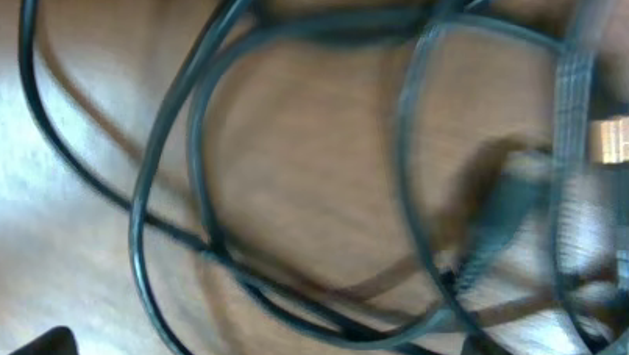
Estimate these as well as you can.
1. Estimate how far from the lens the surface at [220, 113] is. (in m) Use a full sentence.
The surface at [220, 113] is at a depth of 0.185 m.
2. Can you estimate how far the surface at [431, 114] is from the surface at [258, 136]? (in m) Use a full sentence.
The real-world distance between the surface at [258, 136] and the surface at [431, 114] is approximately 0.061 m.
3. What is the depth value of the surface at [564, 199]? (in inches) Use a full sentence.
Looking through the camera, the surface at [564, 199] is about 6.3 in away.
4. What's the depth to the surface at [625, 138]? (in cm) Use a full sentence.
The surface at [625, 138] is at a depth of 14.9 cm.
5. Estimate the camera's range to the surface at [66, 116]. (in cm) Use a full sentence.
From the viewpoint of this photo, the surface at [66, 116] is 20.8 cm away.
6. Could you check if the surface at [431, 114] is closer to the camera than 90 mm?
No.
